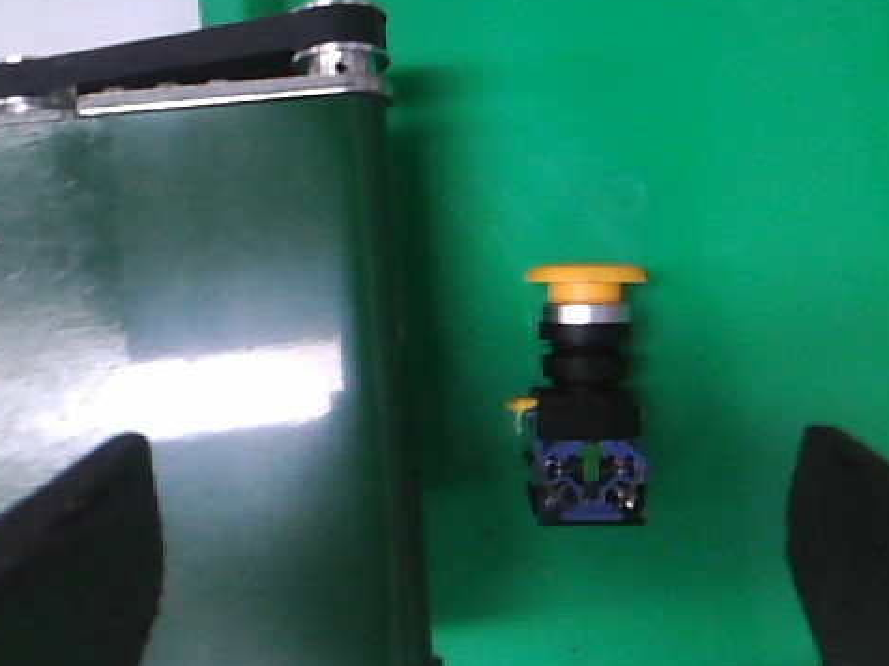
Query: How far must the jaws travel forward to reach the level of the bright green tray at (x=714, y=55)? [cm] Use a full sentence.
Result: Ignoring sideways offset, the bright green tray at (x=714, y=55) is ahead of the fingertips along the gripper's pointing direction by 23.6 cm.
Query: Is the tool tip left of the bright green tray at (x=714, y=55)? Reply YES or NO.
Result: YES
